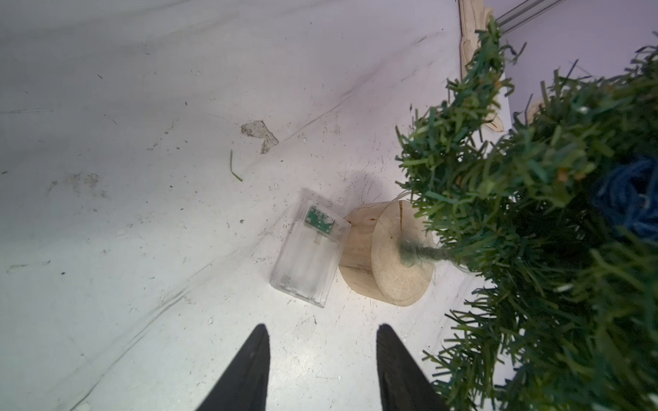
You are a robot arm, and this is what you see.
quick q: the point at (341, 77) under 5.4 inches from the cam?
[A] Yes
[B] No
[B] No

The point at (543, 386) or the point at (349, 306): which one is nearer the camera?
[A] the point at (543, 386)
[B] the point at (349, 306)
[A] the point at (543, 386)

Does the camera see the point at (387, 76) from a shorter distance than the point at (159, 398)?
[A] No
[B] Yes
[A] No

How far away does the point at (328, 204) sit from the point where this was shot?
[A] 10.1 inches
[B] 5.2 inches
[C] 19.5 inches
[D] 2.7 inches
[A] 10.1 inches

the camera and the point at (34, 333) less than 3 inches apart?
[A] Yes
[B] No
[B] No

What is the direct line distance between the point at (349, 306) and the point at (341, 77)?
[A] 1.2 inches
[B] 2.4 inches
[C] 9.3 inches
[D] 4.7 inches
[C] 9.3 inches

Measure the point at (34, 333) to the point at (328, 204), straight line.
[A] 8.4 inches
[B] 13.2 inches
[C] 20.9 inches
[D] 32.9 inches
[A] 8.4 inches

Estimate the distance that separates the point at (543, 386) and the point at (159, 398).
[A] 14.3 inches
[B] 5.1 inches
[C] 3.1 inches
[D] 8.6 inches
[D] 8.6 inches

